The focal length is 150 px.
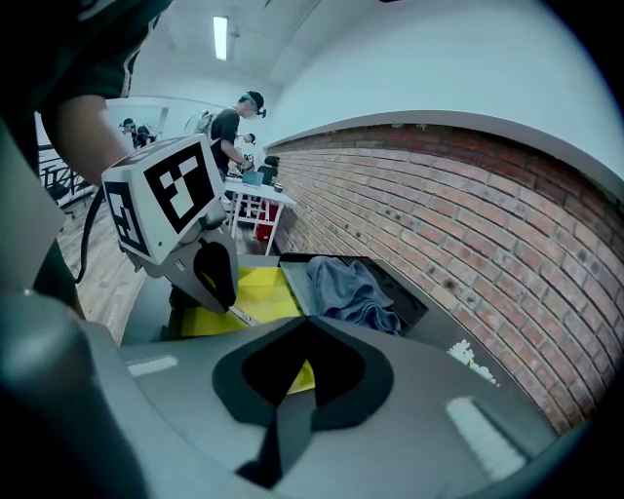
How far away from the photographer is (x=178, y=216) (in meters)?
0.086

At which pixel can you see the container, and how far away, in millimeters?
[255, 293], 251 millimeters

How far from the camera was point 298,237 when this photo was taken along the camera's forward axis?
1437 mm

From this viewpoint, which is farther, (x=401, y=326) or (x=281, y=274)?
(x=281, y=274)

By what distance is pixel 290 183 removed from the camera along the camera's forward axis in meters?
1.759

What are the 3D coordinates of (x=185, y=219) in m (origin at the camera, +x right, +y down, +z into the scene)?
(-0.097, -0.020, 0.094)

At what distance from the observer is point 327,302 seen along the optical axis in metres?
0.178

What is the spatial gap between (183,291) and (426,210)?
2.503 feet

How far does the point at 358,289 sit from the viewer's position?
0.637 ft

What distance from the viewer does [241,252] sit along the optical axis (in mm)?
1635

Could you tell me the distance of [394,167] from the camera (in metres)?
0.646

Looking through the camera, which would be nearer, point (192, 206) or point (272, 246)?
point (192, 206)

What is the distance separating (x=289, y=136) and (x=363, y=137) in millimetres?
1227

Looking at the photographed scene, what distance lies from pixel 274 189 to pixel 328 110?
0.922 m

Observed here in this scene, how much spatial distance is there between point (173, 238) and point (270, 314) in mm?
185

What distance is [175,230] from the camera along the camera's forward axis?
0.086 m

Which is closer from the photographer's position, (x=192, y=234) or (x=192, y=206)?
(x=192, y=206)

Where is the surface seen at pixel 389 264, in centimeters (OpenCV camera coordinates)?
(37.7, 9.0, 65.1)
